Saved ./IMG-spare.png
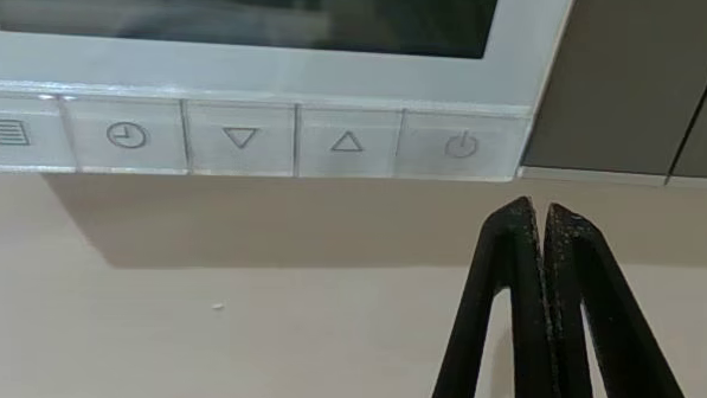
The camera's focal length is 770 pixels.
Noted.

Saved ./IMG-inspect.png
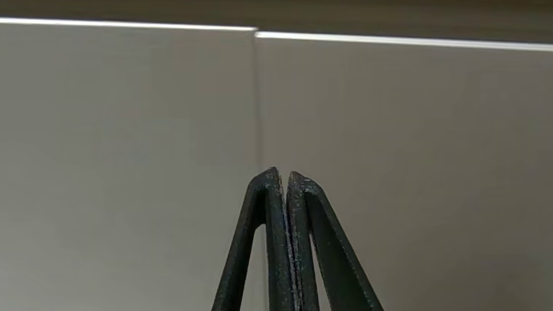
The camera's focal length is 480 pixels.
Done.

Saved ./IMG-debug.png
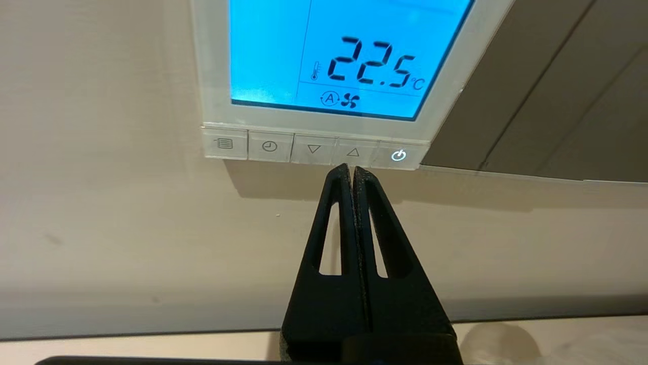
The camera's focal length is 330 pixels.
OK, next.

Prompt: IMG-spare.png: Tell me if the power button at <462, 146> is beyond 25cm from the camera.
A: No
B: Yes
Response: A

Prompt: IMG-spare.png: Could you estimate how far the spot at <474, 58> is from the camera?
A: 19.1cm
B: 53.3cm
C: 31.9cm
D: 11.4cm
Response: D

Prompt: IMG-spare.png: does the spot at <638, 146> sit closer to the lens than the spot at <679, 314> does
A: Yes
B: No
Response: A

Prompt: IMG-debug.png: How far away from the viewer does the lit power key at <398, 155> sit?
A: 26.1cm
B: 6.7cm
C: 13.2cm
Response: C

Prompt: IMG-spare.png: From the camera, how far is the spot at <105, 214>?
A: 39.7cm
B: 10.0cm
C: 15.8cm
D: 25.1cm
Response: C

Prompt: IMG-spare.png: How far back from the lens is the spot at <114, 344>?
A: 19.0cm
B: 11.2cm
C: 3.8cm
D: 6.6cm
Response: A

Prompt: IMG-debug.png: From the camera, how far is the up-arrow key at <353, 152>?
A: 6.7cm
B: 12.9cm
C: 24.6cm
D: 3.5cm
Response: B

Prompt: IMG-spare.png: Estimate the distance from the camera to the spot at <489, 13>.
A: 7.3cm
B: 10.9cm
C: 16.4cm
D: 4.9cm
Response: B

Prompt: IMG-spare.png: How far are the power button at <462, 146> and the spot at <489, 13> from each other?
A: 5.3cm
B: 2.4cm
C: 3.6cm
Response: B

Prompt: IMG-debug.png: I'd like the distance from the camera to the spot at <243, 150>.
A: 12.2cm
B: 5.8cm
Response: A

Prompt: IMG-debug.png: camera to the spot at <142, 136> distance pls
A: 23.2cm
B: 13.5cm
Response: B

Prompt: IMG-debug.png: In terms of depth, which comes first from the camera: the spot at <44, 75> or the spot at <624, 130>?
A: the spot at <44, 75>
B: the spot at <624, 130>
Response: A

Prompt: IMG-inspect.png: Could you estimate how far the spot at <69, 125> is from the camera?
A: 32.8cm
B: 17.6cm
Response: A

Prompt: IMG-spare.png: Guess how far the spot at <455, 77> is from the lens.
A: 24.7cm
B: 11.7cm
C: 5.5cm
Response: B

